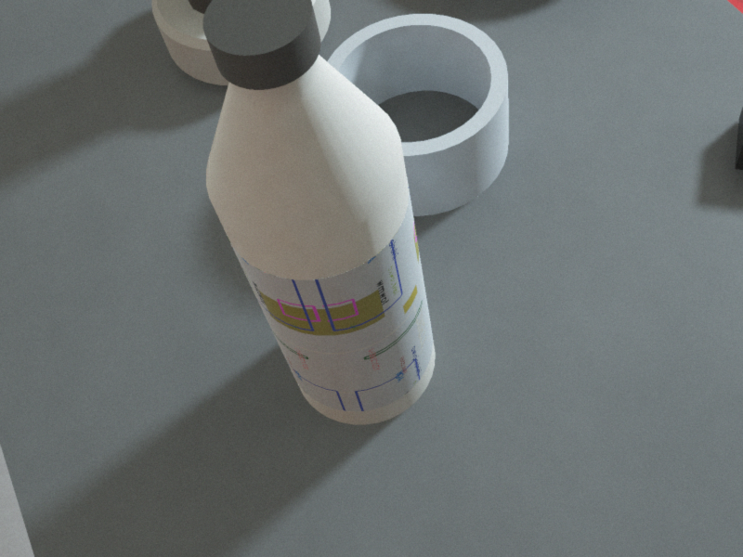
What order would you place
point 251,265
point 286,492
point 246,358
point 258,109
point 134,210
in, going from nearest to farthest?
point 258,109, point 251,265, point 286,492, point 246,358, point 134,210

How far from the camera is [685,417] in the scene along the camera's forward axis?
38.7 centimetres

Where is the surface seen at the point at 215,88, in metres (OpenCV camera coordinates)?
(-0.089, -0.108, 0.524)

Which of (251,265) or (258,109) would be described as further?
(251,265)

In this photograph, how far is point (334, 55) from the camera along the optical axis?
458 millimetres

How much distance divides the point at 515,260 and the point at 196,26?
219mm

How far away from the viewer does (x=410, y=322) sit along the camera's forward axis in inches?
13.94

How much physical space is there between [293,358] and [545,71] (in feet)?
0.762

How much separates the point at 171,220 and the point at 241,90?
0.234 metres

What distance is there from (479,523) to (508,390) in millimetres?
61

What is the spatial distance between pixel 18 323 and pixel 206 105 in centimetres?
15.8

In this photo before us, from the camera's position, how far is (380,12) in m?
0.538

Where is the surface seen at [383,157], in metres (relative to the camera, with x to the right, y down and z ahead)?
(0.004, -0.038, 0.284)

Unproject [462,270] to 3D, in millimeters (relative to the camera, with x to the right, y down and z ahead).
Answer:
(43, -4, 439)

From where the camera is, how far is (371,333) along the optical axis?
33.8 cm

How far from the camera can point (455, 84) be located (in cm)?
49.0

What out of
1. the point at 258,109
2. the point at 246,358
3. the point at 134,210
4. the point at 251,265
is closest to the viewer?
the point at 258,109

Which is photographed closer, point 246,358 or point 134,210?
point 246,358

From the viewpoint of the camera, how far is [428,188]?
1.444 feet

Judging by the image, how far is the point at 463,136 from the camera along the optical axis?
1.378 feet

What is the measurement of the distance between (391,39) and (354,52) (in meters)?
0.022

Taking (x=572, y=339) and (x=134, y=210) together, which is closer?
(x=572, y=339)

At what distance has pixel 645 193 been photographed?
0.448 m
